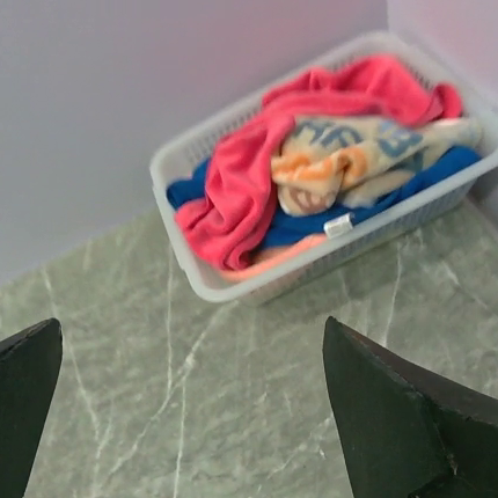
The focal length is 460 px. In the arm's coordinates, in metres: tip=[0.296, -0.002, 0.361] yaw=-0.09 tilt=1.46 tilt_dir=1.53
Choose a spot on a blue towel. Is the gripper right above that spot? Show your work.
Blue towel: pixel (287, 228)
Spot straight below the gripper: (351, 485)
Error right in the image ≈ -0.015 m
Error up in the image ≈ 0.245 m
Image right, in the arm's axes = (cos(yaw), sin(yaw)) = (cos(-0.09), sin(-0.09)) = (0.996, -0.090)
Image up, in the arm's axes = (-sin(yaw), cos(yaw)) = (0.090, 0.996)
Move = error right × image right + error up × image up = -0.015 × (0.996, -0.090) + 0.245 × (0.090, 0.996) = (0.007, 0.245) m
Target = tip + move = (0.296, -0.002) + (0.007, 0.245) = (0.303, 0.243) m
Length of the move = √(0.007² + 0.245²) = 0.245 m
Lined up (within 0.02 m)? 0.245 ≥ 0.02, so no
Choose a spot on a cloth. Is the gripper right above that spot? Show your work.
Cloth: pixel (331, 156)
Spot straight below the gripper: (351, 485)
Error right in the image ≈ 0.047 m (measured in the arm's xy plane; from this camera angle, the point appears left of the landing spot)
Error up in the image ≈ 0.259 m
Image right, in the arm's axes = (cos(yaw), sin(yaw)) = (cos(-0.09), sin(-0.09)) = (0.996, -0.090)
Image up, in the arm's axes = (-sin(yaw), cos(yaw)) = (0.090, 0.996)
Move = error right × image right + error up × image up = 0.047 × (0.996, -0.090) + 0.259 × (0.090, 0.996) = (0.070, 0.254) m
Target = tip + move = (0.296, -0.002) + (0.070, 0.254) = (0.366, 0.252) m
Length of the move = √(0.070² + 0.254²) = 0.263 m
Lined up (within 0.02 m)? 0.263 ≥ 0.02, so no
